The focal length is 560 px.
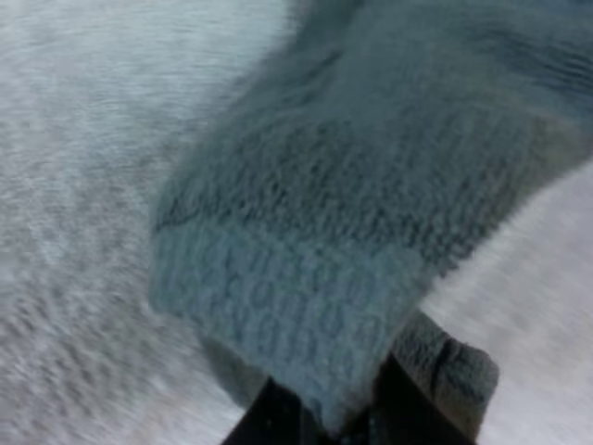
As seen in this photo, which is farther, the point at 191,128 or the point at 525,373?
the point at 525,373

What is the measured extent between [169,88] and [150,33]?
21 millimetres

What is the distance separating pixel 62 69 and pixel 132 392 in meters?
0.124

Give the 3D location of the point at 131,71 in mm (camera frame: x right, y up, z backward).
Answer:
(-67, 61, -215)

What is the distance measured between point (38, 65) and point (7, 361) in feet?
0.357

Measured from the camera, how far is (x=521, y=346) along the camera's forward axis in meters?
0.254

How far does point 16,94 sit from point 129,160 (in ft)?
0.149

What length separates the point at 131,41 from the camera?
0.215 m

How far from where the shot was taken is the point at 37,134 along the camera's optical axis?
8.20 inches

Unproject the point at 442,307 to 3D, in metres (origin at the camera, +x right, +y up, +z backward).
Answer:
(0.058, -0.032, -0.245)

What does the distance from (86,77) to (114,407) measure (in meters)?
0.125

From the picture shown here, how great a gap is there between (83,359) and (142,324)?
0.024m

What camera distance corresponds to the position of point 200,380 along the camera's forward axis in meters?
0.223

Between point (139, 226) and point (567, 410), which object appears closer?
point (139, 226)

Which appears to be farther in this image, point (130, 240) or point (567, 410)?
point (567, 410)

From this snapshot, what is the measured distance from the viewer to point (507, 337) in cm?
25.2

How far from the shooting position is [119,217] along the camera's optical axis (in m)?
0.215

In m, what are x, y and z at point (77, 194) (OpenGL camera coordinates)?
(-0.086, 0.014, -0.212)

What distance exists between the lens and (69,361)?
0.212 metres

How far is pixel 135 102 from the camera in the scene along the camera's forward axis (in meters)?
0.216

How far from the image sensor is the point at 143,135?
217mm
